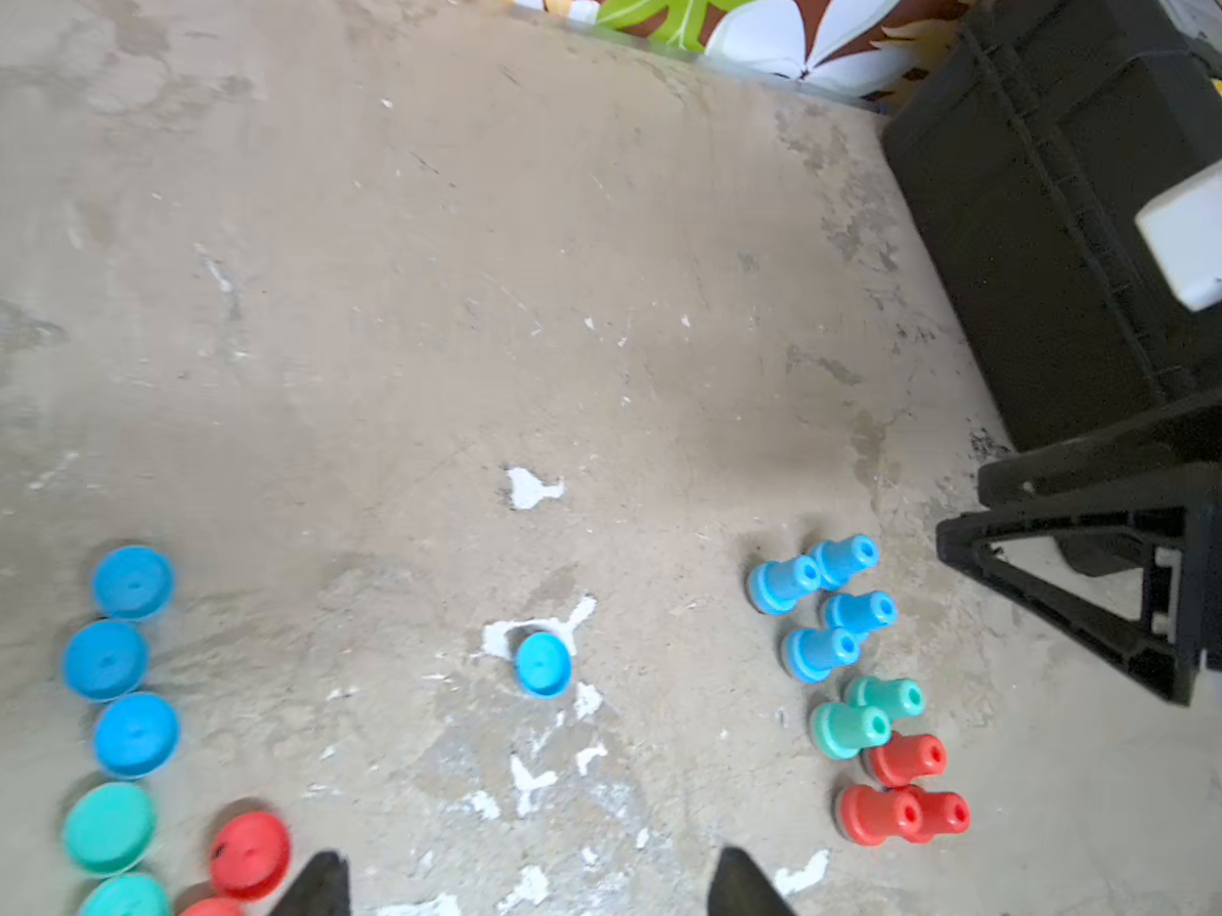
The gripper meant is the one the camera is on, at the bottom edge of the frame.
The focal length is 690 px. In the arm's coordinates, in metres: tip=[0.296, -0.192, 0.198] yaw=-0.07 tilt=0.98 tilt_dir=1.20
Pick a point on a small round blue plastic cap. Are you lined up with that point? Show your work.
Small round blue plastic cap: at (132, 576)
Spot straight below the gripper: (329, 869)
Offset right in the image ~ -0.083 m
Offset up in the image ~ 0.090 m
Image right, in the arm's axes = (cos(yaw), sin(yaw)) = (cos(-0.07), sin(-0.07)) = (0.998, -0.070)
Image up, in the arm's axes = (-sin(yaw), cos(yaw)) = (0.070, 0.998)
Move = offset right * image right + offset up * image up = -0.083 * (0.998, -0.070) + 0.090 * (0.070, 0.998) = (-0.077, 0.096) m
Goal = tip + move = (0.296, -0.192) + (-0.077, 0.096) = (0.219, -0.096) m
Distance to move = sqrt((-0.077)**2 + 0.096**2) = 0.123 m
Lined up (within 0.02 m)? 0.123 >= 0.02, so no
